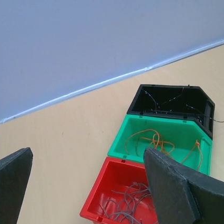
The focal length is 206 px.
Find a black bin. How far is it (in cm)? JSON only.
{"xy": [136, 100], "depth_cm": 48.1}
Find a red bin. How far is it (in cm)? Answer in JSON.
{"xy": [95, 192], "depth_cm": 33.5}
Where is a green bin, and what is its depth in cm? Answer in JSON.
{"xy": [121, 139], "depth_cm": 41.5}
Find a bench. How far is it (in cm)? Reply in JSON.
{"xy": [57, 157], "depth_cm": 50.8}
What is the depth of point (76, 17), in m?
0.577
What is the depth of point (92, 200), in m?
0.327
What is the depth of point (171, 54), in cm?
73.1
